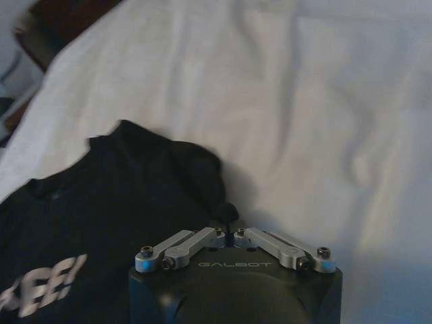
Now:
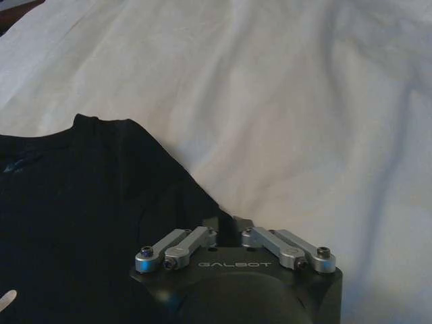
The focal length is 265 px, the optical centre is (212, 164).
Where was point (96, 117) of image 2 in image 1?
[102, 136]
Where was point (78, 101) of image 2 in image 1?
[87, 135]
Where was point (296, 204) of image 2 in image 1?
[241, 122]
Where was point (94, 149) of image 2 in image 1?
[107, 155]
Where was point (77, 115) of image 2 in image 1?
[90, 139]
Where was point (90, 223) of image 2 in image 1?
[118, 197]
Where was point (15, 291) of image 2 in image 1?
[85, 253]
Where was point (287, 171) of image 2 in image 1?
[232, 107]
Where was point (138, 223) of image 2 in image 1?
[147, 181]
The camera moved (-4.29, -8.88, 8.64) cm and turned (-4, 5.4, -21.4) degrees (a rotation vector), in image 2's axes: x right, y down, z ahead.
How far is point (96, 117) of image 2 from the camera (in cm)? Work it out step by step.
In image 1: (102, 136)
Lens distortion: small
With the camera's turn undone = (102, 136) rotated by (4, -5.4, 21.4) degrees = (93, 70)
Parallax in y = 70 − 117 = -47 px
Pixels from centre = 70 − 164 = -94 px
Depth = (focal length × move down − pixels from centre × move ahead) / parallax = (265 × (-8.88) − (-94) × 8.64) / (-47) = (-2353.2 − (-812.16)) / (-47) = -1541.04 / (-47) = 32.8 cm
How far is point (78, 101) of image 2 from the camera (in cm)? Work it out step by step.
In image 1: (87, 135)
Lens distortion: small
With the camera's turn undone = (87, 135) rotated by (4, -5.4, 21.4) degrees = (78, 63)
Parallax in y = 63 − 101 = -38 px
Pixels from centre = 63 − 164 = -101 px
Depth = (focal length × move down − pixels from centre × move ahead) / parallax = (265 × (-8.88) − (-101) × 8.64) / (-38) = (-2353.2 − (-872.64)) / (-38) = -1480.56 / (-38) = 39.0 cm
